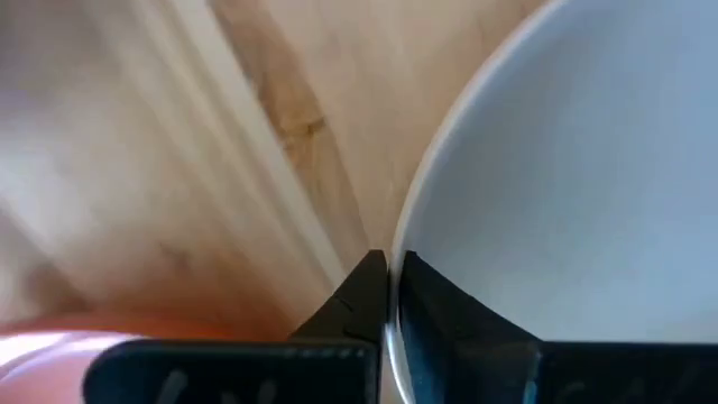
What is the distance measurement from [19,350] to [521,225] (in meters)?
0.18

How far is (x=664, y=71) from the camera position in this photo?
0.11 meters

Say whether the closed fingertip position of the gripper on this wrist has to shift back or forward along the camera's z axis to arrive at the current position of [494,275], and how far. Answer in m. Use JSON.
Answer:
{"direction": "forward", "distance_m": 0.020}

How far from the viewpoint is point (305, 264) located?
0.13 m

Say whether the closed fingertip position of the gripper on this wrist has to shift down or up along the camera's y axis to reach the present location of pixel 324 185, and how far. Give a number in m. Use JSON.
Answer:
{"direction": "up", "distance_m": 0.025}

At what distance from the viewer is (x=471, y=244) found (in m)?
0.12

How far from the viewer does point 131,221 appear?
12.1 centimetres

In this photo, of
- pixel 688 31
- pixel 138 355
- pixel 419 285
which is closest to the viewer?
pixel 138 355

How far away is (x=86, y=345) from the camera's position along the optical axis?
5.22 inches

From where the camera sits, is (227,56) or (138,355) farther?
(227,56)

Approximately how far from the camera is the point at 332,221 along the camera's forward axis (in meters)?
0.12

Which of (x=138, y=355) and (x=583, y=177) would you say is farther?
(x=583, y=177)

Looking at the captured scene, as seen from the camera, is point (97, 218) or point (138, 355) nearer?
point (138, 355)

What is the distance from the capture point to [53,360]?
136 mm

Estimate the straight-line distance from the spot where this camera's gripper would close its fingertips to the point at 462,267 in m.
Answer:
0.03

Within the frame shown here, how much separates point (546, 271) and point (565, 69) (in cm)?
7.0

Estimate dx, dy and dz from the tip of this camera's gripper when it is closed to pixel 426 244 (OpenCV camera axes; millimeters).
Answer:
(11, -7, 7)

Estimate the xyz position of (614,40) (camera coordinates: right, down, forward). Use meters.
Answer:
(0.071, -0.046, 0.101)

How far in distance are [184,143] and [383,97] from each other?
6.3 cm

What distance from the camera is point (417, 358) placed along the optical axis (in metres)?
0.08

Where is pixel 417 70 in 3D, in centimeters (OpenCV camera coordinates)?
(1.7, -4.0, 10.7)

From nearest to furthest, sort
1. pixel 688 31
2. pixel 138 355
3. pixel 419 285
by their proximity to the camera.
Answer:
pixel 138 355
pixel 419 285
pixel 688 31

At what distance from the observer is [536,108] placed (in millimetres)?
106

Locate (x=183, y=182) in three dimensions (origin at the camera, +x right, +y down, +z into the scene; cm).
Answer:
(-5.7, -0.7, 11.7)

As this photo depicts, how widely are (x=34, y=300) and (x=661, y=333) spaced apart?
244mm

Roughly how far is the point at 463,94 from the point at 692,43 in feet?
0.22
